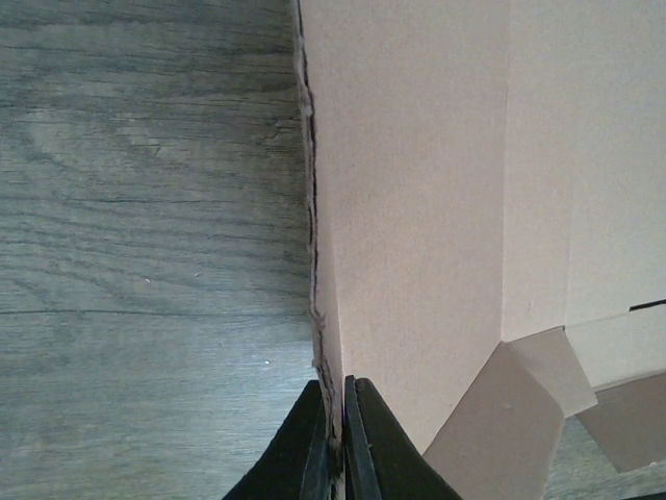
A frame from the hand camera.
Report the depth value at the spot at pixel column 372, row 346.
189 mm

Distance of the spot at pixel column 120, row 179 from the lens?
203 mm

For this image, determine the depth of the spot at pixel column 471, row 111.
201 mm

What's the distance to the spot at pixel column 528, row 97 from the camera position?
211 mm

Length of the straight line joining the spot at pixel column 471, row 111 and the spot at pixel column 155, row 158?
161 mm

How far does the spot at pixel column 455, row 417 lie from the point of view of this shot?
213 mm

So how far away from us is the spot at pixel column 155, row 158 in this picture?
206 mm

Depth reading at the spot at pixel column 458, row 393?
217 mm

